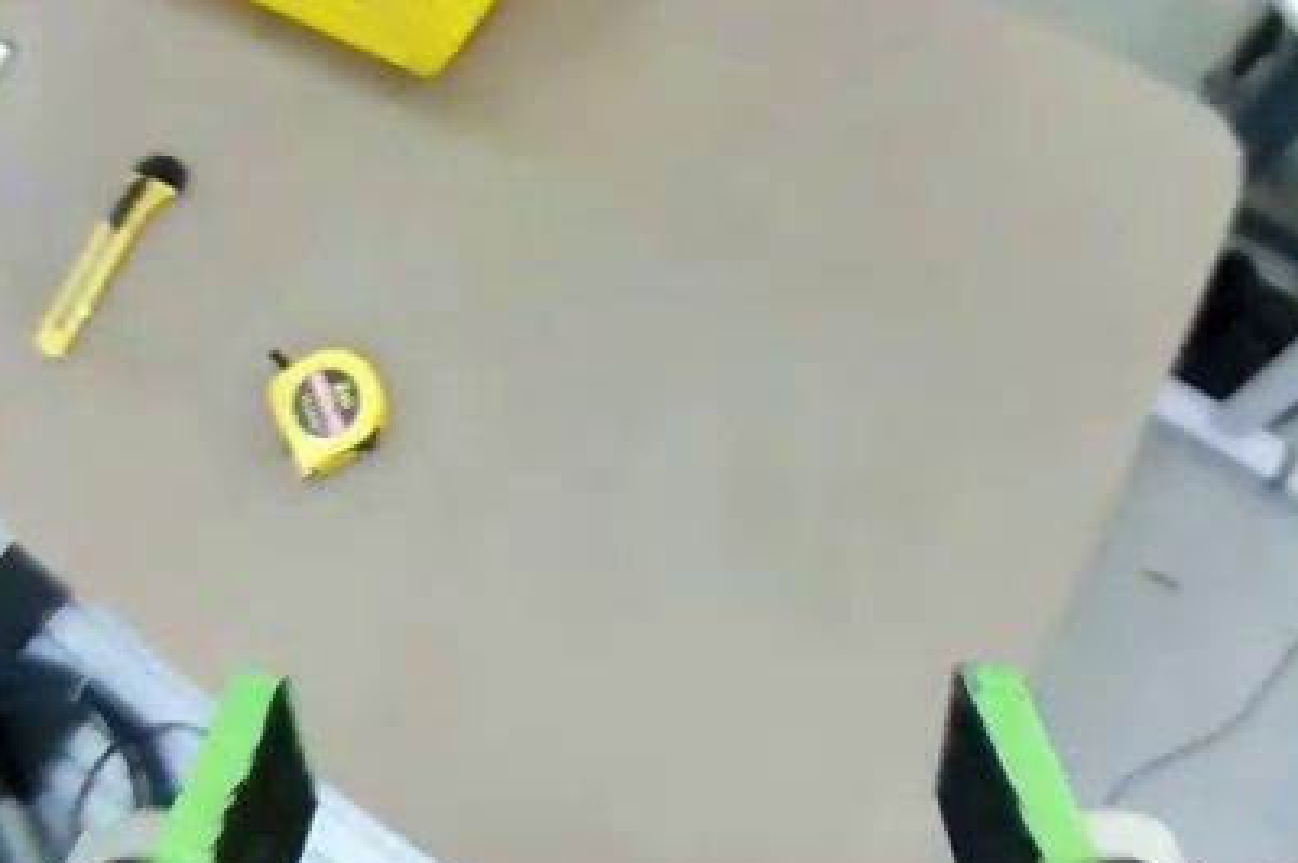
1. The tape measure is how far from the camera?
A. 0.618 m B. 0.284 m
A
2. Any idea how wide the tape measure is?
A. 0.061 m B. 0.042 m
A
